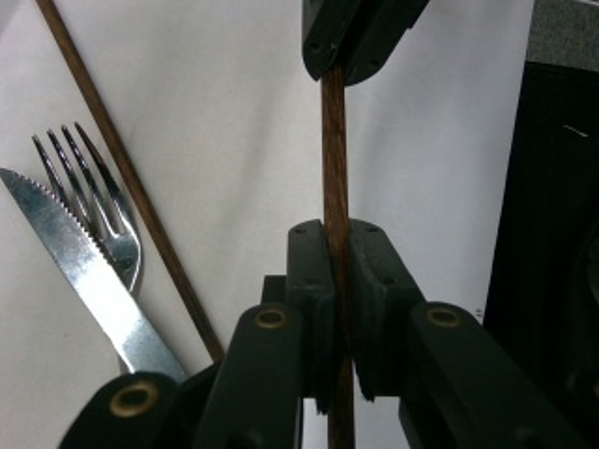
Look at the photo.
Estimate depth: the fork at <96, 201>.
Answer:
6 inches.
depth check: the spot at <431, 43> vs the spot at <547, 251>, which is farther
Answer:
The spot at <547, 251>.
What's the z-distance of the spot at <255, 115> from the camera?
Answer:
7 inches.
